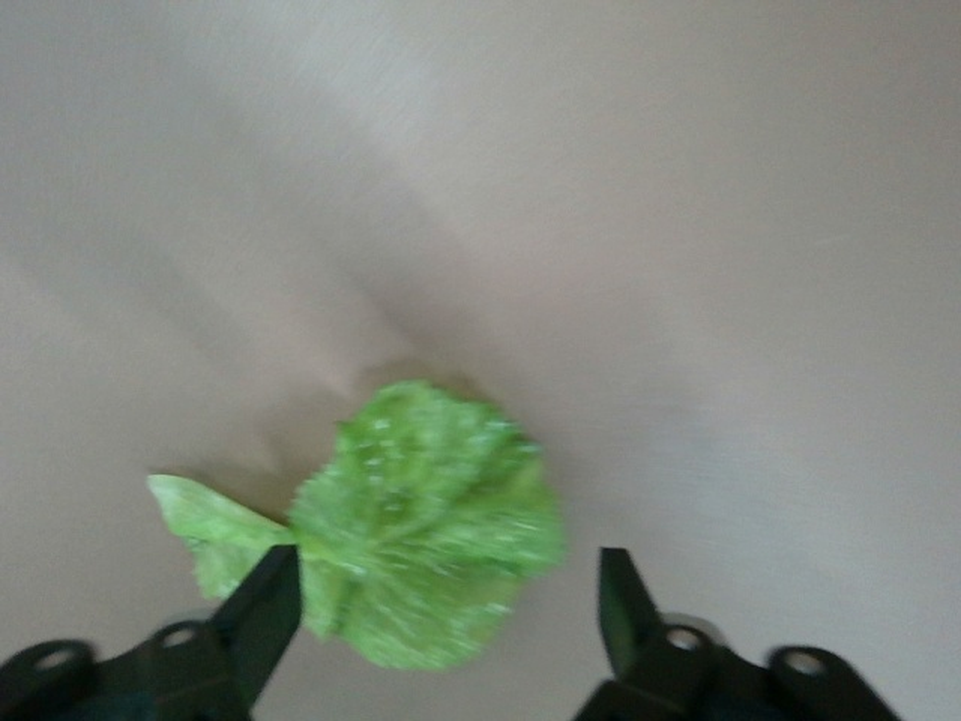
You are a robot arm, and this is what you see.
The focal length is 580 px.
Query: What's the distance between the gripper's fingertips and the leaf near (407, 526)?
[A] 150mm
[B] 44mm
[C] 81mm
Result: C
